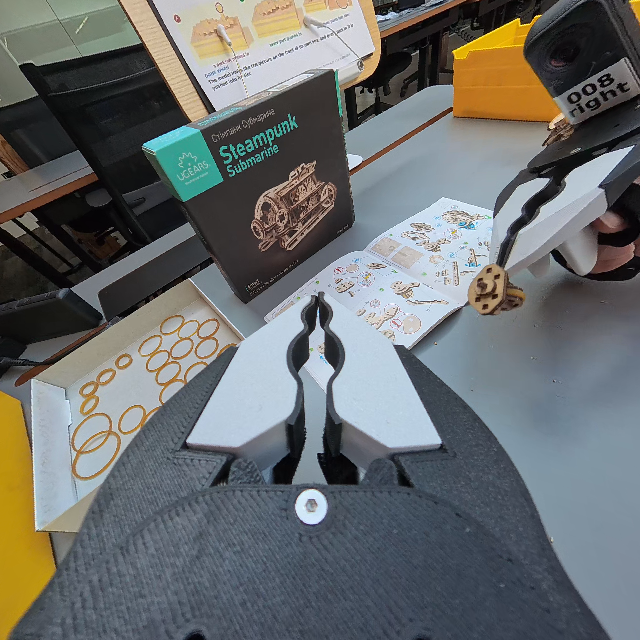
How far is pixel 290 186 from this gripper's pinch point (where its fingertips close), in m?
0.187

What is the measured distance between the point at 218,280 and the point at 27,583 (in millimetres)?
303

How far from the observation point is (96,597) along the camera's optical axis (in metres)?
0.040

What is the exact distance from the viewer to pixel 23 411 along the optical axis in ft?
0.967

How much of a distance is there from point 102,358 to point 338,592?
1.215ft

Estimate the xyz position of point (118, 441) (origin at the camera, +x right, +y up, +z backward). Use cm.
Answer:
(-18.3, -11.0, -24.3)

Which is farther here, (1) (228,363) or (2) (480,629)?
(1) (228,363)

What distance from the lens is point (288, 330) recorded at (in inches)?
4.09

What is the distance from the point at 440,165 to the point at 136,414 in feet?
1.773

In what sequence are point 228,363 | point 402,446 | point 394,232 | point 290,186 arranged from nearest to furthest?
1. point 402,446
2. point 228,363
3. point 290,186
4. point 394,232

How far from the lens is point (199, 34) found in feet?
1.026

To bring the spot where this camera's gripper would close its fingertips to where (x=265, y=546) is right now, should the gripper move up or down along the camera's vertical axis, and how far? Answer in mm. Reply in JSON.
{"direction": "down", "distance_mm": 52}

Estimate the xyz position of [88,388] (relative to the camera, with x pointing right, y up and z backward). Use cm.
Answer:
(-25.4, -7.5, -29.5)

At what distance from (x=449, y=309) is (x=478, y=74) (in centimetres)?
51.3

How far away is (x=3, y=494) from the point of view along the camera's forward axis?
0.653ft

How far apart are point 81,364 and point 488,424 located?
0.401 metres

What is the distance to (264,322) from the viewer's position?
0.303 m

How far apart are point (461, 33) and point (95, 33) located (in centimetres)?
348.2

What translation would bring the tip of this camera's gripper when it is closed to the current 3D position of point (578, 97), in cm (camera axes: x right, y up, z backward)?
(18.9, 14.7, -4.2)

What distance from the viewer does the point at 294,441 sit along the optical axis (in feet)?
0.248

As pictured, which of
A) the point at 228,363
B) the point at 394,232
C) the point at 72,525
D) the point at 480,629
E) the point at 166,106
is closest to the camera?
the point at 480,629

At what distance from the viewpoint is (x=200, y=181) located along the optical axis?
22.8cm

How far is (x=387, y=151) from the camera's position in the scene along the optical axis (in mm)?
528

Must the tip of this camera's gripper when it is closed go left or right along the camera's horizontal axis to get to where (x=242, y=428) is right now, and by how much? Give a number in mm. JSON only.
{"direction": "left", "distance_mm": 19}

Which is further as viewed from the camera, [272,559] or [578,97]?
[578,97]

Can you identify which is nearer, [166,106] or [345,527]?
[345,527]

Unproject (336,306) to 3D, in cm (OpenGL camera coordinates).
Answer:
(0.7, 0.6, -11.9)
